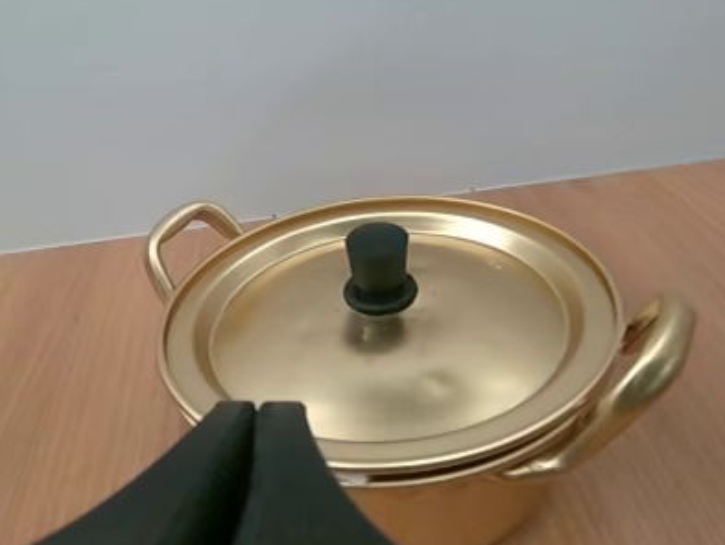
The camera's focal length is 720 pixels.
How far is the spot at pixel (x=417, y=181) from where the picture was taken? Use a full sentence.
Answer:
Measured from the camera, the spot at pixel (x=417, y=181) is 495mm away.
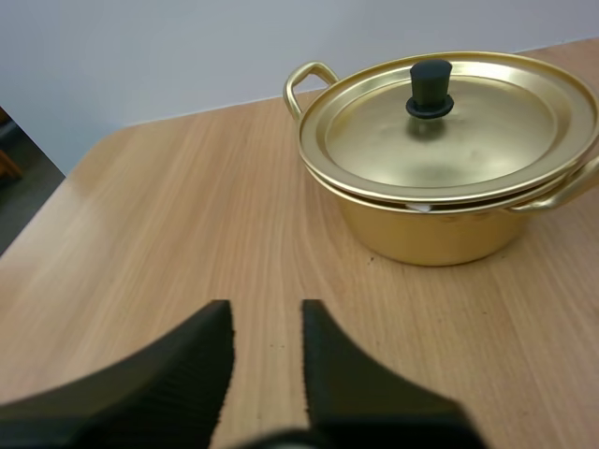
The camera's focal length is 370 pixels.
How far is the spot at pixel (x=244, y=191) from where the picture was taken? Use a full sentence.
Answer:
Measured from the camera, the spot at pixel (x=244, y=191) is 334mm away.
